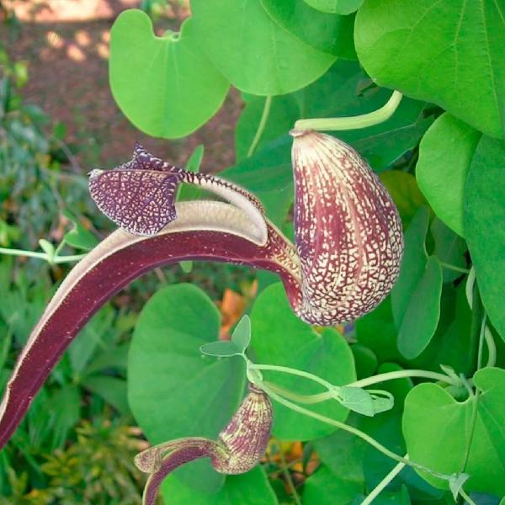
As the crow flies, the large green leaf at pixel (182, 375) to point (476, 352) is 11.4 centimetres.
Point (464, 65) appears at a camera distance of 31.0 centimetres.
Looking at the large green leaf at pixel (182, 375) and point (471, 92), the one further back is the large green leaf at pixel (182, 375).
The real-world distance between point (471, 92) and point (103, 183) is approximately 9.9 centimetres.
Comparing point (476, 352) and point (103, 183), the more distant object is point (476, 352).
